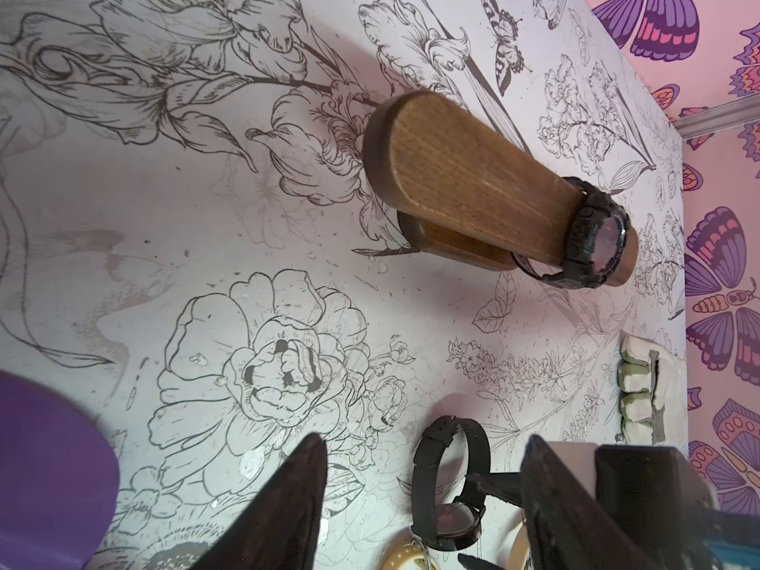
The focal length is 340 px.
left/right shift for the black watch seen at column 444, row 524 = 0.011 meters right
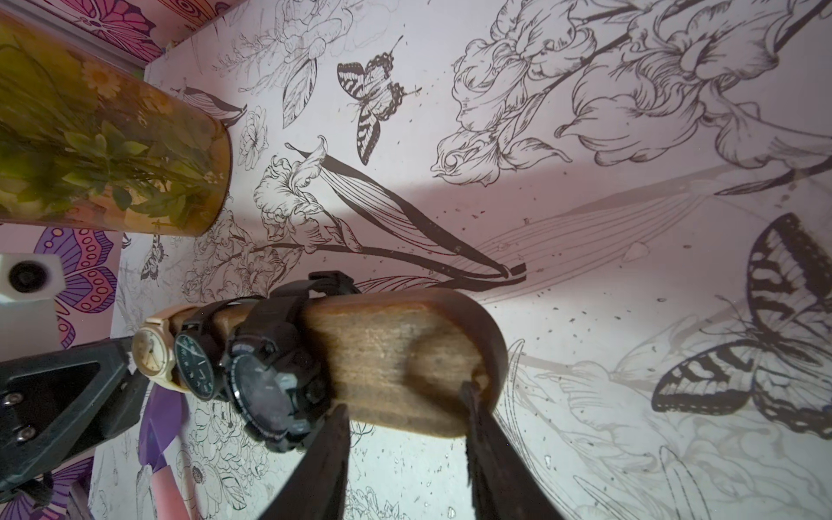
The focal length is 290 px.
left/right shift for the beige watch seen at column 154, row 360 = 0.164 meters left
